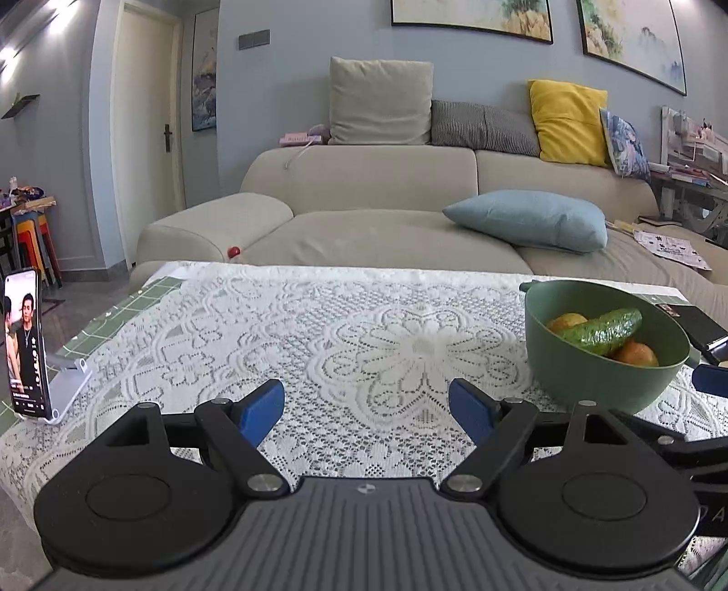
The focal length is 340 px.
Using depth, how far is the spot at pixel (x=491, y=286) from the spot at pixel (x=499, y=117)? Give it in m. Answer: 1.089 m.
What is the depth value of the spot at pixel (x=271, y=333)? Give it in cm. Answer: 42.2 cm.
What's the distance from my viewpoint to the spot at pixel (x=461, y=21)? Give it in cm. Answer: 110.9 cm.
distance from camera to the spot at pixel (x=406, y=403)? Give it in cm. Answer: 30.4 cm.
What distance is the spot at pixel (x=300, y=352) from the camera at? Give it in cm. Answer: 38.4 cm.
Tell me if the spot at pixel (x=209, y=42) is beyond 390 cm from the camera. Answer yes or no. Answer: No.
